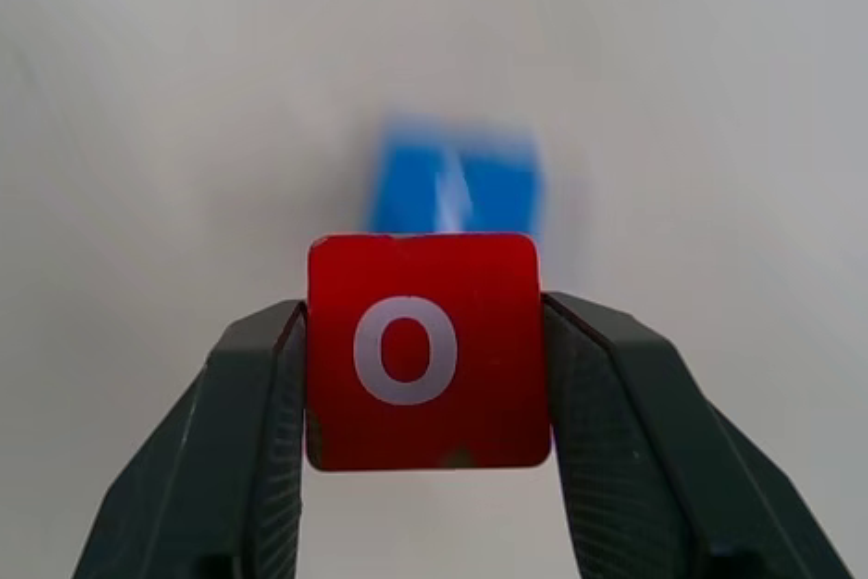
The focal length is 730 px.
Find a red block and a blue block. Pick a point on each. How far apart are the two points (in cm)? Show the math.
Red block: at (422, 335), depth ≈ 9.6 cm
Blue block: at (446, 182), depth ≈ 16.5 cm
Difference in the image plane ≈ 2.9 cm
Depth difference = 16.5 - 9.6 = 6.9 cm
Straight-line distance = √(difference in the image plane² + depth difference²) = √(2.9² + 6.9²) = 7.5 cm
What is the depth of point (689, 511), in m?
0.060
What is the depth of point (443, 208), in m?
0.162
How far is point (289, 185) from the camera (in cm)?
18.0
